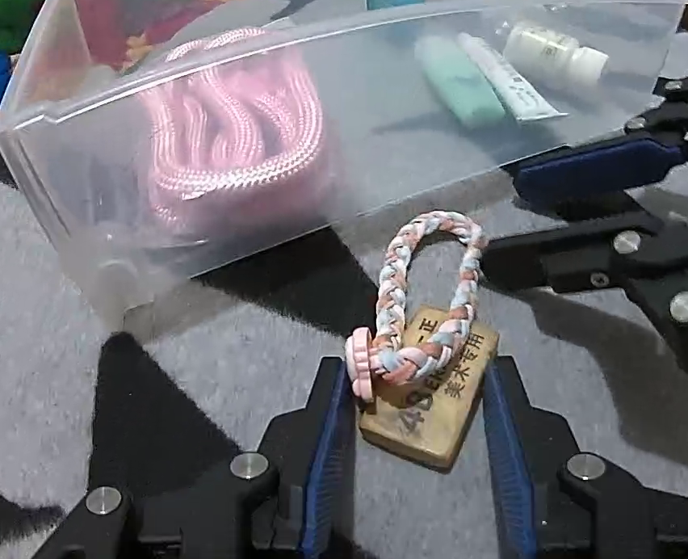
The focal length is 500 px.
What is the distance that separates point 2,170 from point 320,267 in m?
0.180

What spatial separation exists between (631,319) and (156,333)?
0.483ft

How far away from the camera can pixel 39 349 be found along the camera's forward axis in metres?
0.141

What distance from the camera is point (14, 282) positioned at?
159mm

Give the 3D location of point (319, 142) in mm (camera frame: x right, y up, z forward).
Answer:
(-8, 38, 137)

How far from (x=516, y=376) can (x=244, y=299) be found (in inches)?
3.31

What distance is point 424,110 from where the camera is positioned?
0.144 meters

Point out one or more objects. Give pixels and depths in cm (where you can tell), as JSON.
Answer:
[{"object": "clear plastic bin", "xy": [291, 131]}, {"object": "wooden tag", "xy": [429, 403], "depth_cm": 11.6}, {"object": "grey rug", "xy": [17, 373], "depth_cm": 13.5}, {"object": "patchwork quilt", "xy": [17, 2]}, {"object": "pink rope", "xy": [235, 131]}]

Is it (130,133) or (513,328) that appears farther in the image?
(513,328)

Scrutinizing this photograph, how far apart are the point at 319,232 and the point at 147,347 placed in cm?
6.8

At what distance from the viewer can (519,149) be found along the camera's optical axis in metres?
0.178

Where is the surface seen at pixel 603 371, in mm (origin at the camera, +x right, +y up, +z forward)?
(73, -27, 127)

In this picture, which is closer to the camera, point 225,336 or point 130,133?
point 130,133

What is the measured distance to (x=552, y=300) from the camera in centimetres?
14.3

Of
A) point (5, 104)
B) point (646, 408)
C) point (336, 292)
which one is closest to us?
point (5, 104)

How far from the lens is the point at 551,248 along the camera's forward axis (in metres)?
0.127

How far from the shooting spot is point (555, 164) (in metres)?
0.151

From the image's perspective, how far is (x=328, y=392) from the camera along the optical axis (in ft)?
0.343
